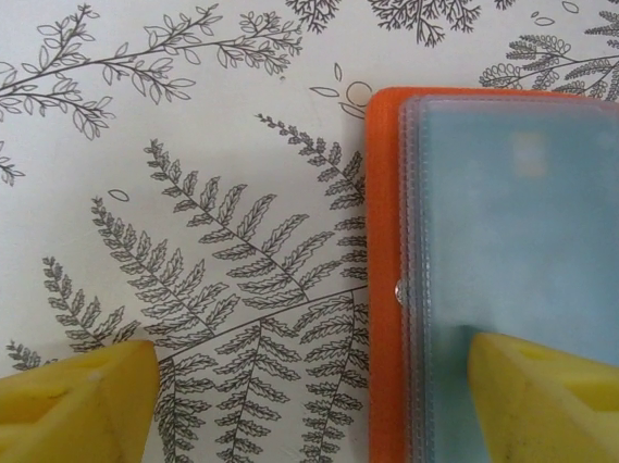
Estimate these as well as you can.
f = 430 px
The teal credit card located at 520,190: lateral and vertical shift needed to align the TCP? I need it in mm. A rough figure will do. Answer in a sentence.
Slide 51 mm to the right and 29 mm up.
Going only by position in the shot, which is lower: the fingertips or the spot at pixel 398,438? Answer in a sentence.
The spot at pixel 398,438 is lower in the shot.
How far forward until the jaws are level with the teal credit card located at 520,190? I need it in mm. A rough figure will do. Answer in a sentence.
It's 26 mm.
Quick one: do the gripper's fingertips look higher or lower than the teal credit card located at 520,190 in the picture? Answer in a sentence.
In the picture, the gripper's fingertips appear lower than the teal credit card located at 520,190.
